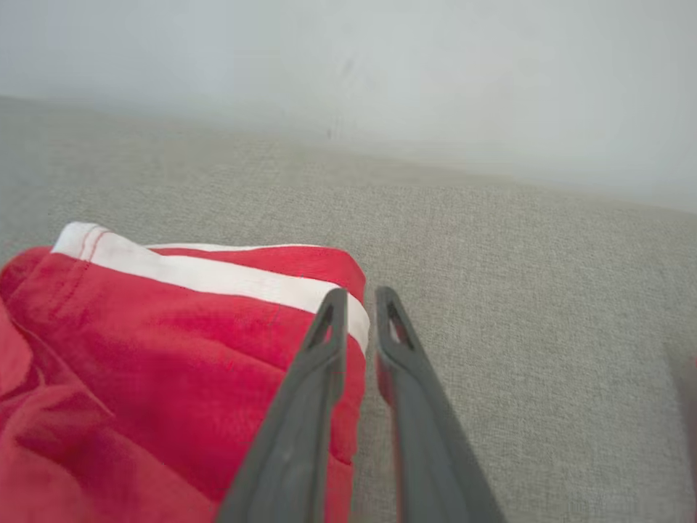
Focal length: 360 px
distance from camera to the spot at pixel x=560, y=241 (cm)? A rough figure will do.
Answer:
Around 25 centimetres.
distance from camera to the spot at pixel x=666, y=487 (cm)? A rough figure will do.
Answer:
Around 15 centimetres.
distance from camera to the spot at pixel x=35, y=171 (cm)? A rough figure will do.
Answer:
Around 30 centimetres.
